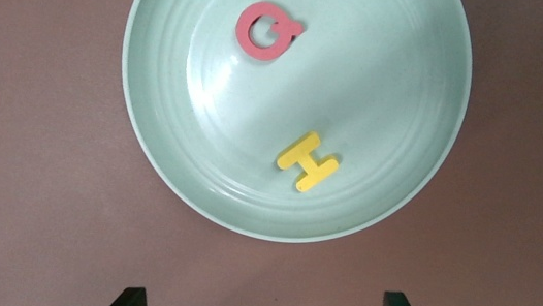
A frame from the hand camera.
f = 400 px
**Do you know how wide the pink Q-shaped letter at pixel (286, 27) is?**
Roughly 3.3 centimetres

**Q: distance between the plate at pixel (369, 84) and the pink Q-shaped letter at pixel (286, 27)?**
Roughly 6.2 centimetres

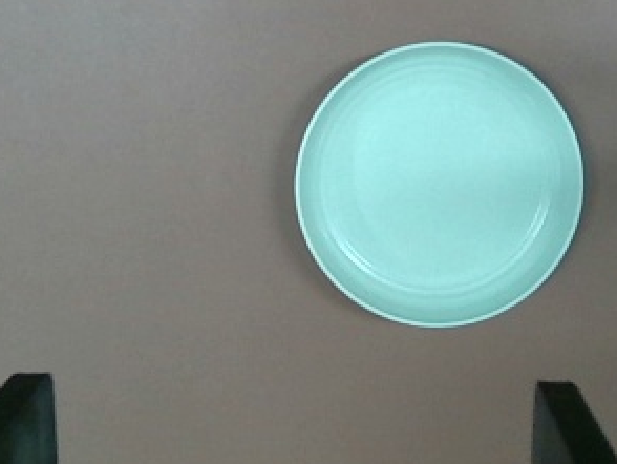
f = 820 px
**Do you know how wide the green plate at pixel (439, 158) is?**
Roughly 19.8 centimetres

